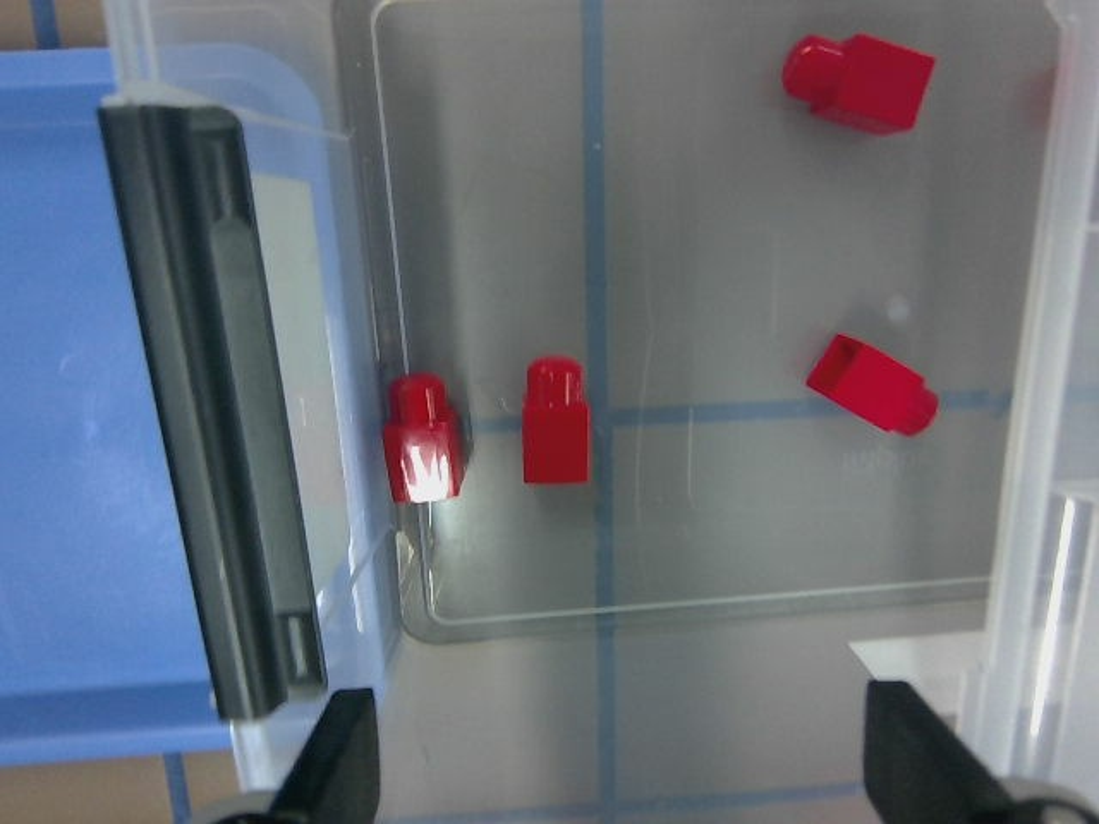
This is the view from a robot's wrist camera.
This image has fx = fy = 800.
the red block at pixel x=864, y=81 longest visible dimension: 5.9 cm
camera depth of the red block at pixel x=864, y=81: 33.8 cm
